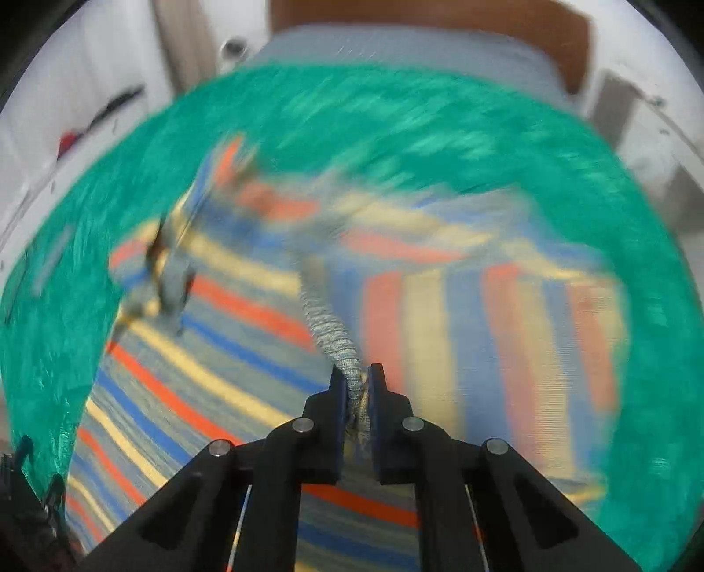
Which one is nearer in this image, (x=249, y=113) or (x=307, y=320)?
(x=307, y=320)

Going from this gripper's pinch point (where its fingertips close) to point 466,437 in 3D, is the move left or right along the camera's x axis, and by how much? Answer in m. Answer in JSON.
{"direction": "right", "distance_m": 0.056}

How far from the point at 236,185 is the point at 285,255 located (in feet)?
0.254

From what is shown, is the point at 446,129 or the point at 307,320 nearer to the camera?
the point at 307,320

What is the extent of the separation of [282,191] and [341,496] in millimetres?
209

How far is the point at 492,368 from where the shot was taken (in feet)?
0.447

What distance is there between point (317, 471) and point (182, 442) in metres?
0.117

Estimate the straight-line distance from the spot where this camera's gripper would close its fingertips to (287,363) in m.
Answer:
0.044

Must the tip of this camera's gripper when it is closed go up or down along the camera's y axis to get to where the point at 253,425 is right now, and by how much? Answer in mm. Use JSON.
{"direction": "down", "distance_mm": 32}

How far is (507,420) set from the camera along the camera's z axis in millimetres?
121

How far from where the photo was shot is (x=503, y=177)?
239 mm

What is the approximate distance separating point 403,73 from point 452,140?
0.446m

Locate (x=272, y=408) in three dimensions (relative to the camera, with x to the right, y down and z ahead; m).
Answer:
(-0.046, 0.059, 0.134)

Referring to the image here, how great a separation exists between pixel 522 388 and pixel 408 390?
2.70 inches

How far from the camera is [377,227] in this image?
0.626 ft

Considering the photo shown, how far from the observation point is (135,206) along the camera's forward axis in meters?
0.251

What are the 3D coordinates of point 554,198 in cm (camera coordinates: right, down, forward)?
(22.0, -11.3, 22.4)

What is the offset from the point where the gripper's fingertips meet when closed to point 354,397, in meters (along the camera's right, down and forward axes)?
(-0.002, 0.005, -0.018)

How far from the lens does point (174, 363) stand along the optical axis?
5.80 inches

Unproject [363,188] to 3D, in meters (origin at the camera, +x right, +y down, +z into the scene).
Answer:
(0.006, -0.091, 0.205)

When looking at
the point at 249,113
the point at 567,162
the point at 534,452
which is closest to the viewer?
the point at 534,452

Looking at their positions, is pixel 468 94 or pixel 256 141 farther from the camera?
pixel 468 94

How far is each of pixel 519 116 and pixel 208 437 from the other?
2.066ft

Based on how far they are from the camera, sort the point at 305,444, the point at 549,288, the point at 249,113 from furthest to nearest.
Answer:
1. the point at 249,113
2. the point at 549,288
3. the point at 305,444

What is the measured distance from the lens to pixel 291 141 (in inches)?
11.39

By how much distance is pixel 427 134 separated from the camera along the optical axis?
0.289m

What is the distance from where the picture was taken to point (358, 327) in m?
0.156
